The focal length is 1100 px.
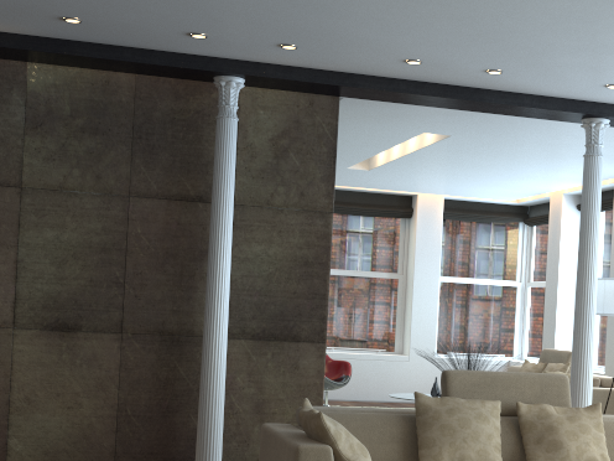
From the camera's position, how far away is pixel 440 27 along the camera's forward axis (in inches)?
265

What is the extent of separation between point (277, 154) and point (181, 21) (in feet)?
5.49

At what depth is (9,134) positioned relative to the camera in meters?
8.05

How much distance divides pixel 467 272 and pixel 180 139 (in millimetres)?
8731

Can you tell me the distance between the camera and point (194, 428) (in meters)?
8.19

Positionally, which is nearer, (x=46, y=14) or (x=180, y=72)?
(x=46, y=14)

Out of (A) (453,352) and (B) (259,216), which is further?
(A) (453,352)

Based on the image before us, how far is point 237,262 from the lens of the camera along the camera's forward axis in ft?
27.3

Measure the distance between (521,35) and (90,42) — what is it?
2.97 meters

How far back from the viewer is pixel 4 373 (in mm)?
7931

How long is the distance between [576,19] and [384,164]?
21.6 feet

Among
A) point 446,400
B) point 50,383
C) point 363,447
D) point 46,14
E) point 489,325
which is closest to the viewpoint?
point 363,447

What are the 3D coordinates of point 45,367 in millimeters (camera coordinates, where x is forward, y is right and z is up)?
(7989, -1877, -988)

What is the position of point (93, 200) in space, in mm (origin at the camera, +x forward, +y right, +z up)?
(8133, -1542, 212)

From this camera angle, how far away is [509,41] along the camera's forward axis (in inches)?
273

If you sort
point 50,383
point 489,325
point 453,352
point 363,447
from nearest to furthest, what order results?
point 363,447, point 50,383, point 453,352, point 489,325

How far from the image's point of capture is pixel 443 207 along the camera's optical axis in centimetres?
1612

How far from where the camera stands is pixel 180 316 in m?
8.22

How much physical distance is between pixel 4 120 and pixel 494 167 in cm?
624

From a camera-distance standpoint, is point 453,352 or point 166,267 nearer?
point 166,267

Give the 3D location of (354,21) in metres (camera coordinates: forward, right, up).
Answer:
(6.74, 0.29, 1.26)

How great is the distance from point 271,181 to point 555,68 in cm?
228

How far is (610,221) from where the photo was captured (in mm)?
13983
